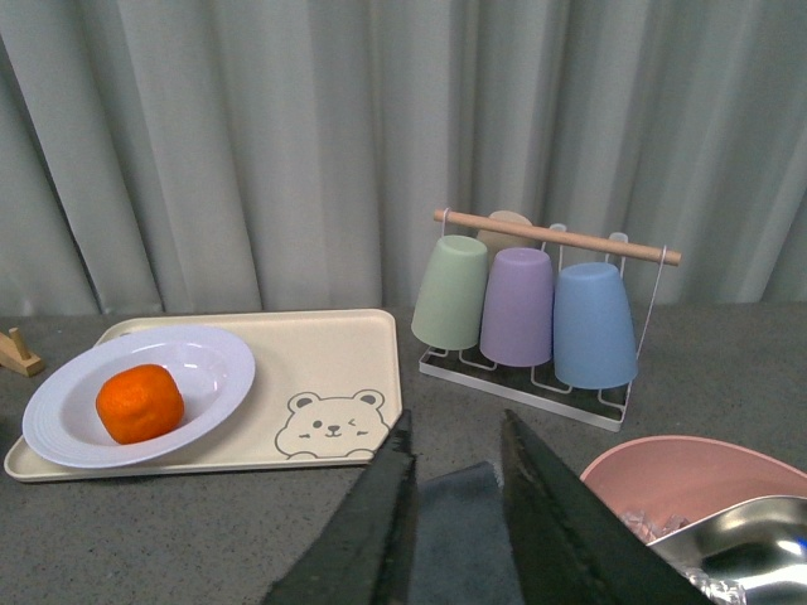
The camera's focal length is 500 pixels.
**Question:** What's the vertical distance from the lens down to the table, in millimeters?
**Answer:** 364

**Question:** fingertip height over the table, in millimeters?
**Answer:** 294

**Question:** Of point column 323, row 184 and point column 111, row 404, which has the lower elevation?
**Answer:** point column 111, row 404

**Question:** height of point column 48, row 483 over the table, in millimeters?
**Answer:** 0

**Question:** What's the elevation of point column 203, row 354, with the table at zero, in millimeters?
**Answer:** 25

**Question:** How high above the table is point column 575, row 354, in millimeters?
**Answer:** 89

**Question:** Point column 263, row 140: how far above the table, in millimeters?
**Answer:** 239

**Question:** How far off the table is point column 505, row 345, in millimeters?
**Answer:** 81

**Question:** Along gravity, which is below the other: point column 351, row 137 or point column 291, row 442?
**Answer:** point column 291, row 442

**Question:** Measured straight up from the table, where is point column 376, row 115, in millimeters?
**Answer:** 261

